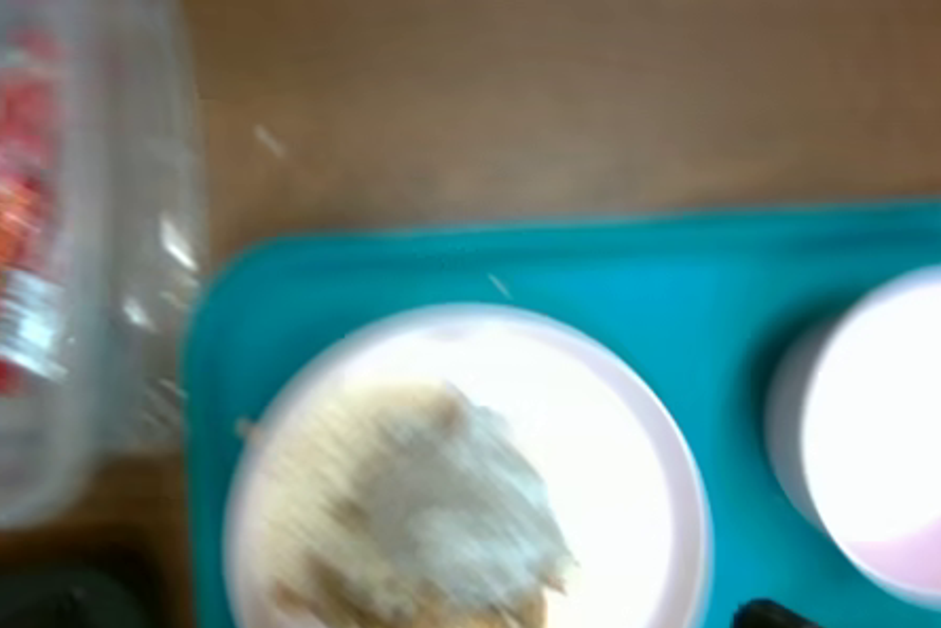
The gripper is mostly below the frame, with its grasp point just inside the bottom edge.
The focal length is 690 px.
Seen from the wrist camera, the round white plate at pixel 597,436 is offset from the fingertips by 2.9 inches right.
Measured sideways from the fingers, the position of the teal tray at pixel 692,288 is 4.5 inches right.
From the viewpoint of this photo, the round white plate at pixel 597,436 is 10.9 inches away.
From where the picture was taken, the teal tray at pixel 692,288 is about 11.2 inches away.
